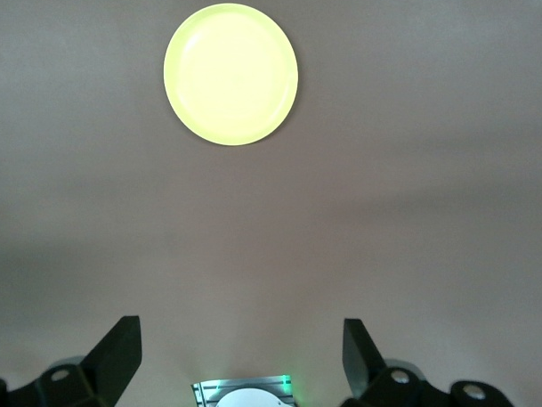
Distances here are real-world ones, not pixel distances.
Checking: how far is the spot at pixel (128, 351) from the spot at pixel (141, 257)?
It comes to 47.0 centimetres.
The spot at pixel (311, 275) is less than 130 centimetres from camera, true?
Yes
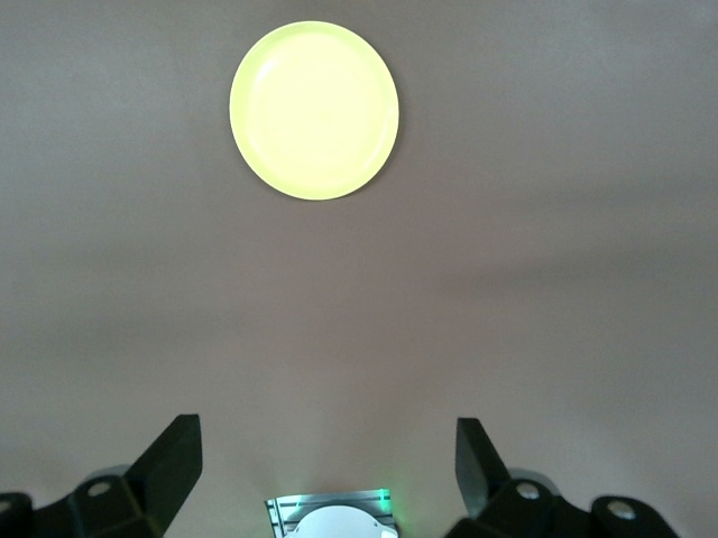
Checking: how far is the spot at pixel (509, 164) from the spot at pixel (699, 367)?
It comes to 39.0 centimetres.
The spot at pixel (86, 416) is less than 140 centimetres from camera, true?
Yes
